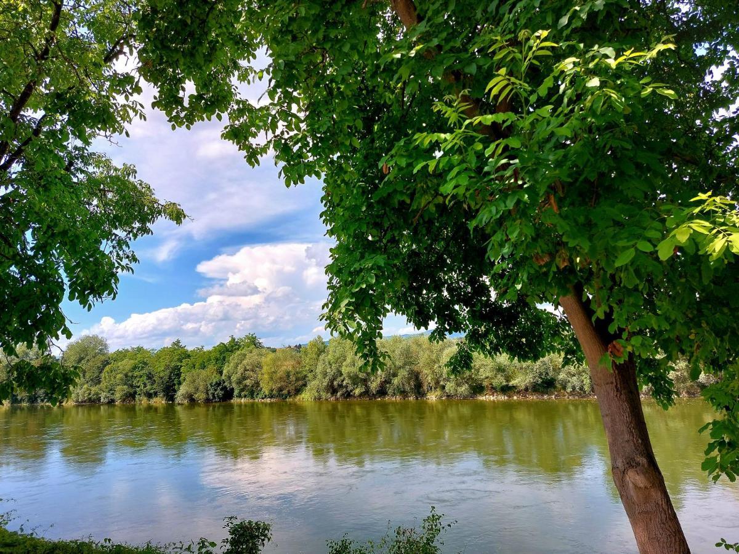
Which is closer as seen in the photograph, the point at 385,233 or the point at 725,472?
the point at 725,472

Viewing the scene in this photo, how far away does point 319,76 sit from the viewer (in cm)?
430

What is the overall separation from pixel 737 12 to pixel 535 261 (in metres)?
3.02

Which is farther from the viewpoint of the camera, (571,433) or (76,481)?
(571,433)

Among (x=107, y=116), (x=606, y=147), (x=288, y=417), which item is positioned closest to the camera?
(x=606, y=147)

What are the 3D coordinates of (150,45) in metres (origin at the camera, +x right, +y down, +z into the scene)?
(-2.28, -2.42, 4.64)

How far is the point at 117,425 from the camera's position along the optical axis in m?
34.8

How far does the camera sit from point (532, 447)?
18.5 meters

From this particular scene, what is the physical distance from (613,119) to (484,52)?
1.32 metres

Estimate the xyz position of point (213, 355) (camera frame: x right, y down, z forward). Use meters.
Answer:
(-22.60, 11.37, 64.31)

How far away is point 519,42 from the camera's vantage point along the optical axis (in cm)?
308

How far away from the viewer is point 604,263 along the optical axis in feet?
7.82

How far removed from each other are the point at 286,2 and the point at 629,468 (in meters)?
4.56

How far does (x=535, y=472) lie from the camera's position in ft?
48.8

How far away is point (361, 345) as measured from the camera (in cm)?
479

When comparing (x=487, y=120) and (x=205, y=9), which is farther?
(x=205, y=9)

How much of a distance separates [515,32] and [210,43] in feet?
11.6

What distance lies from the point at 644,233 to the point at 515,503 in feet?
39.6

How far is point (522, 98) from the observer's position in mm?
2486

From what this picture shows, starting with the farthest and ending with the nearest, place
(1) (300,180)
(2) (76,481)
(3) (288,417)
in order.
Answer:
1. (3) (288,417)
2. (2) (76,481)
3. (1) (300,180)

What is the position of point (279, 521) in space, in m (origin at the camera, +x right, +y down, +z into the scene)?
(-2.36, 6.39, 11.62)

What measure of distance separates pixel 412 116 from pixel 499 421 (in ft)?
77.6

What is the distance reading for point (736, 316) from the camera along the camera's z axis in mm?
2668
